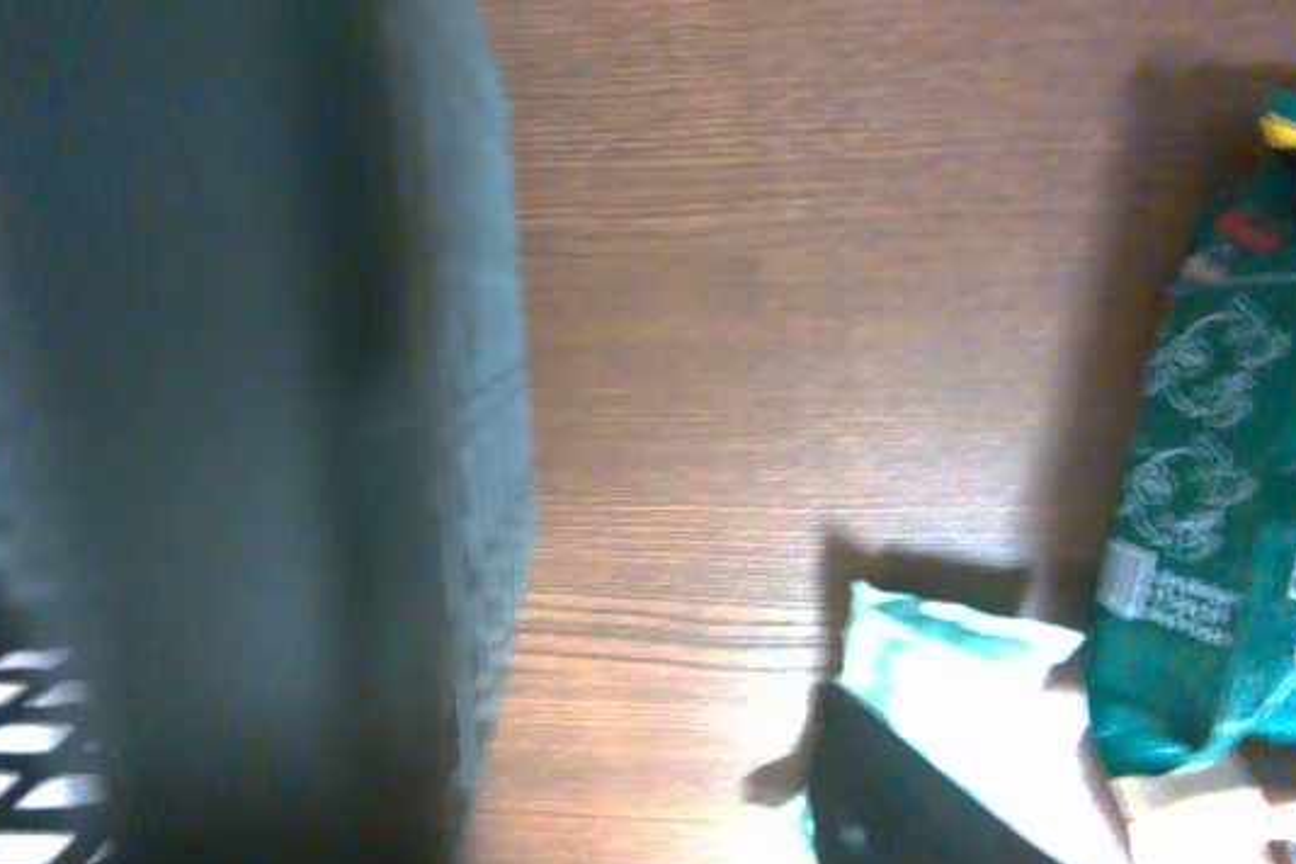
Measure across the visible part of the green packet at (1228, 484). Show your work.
True span ≈ 18.3 cm
Edges: (1228, 192), (1228, 748)
Apparent span = 748 - 192 = 556 px
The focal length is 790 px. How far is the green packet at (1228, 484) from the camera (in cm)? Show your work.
Depth = focal length * true span / apparent span = 790 * 18.3 / 556 = 26.0 cm
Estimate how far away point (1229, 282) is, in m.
0.251
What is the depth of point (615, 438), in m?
0.313
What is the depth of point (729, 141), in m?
0.290
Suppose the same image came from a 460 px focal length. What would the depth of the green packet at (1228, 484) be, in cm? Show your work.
Depth = focal length * true span / apparent span = 460 * 18.3 / 556 = 15.1 cm
